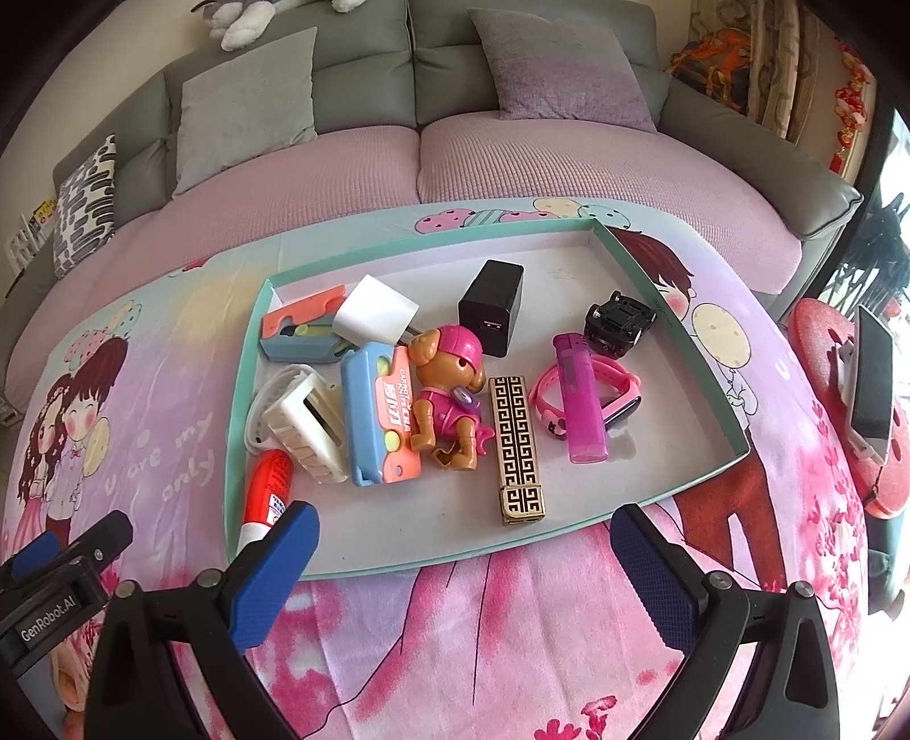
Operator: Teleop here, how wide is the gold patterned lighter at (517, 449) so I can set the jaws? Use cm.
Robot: It measures about 2.0 cm.
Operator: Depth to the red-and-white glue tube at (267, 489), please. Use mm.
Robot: Its depth is about 158 mm.
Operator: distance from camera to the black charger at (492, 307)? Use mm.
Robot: The depth is 195 mm.
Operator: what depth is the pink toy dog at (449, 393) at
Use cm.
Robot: Maybe 18.6 cm.
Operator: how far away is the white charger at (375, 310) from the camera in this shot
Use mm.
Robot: About 209 mm.
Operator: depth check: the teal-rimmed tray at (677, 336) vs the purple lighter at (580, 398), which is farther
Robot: The more distant is the teal-rimmed tray.
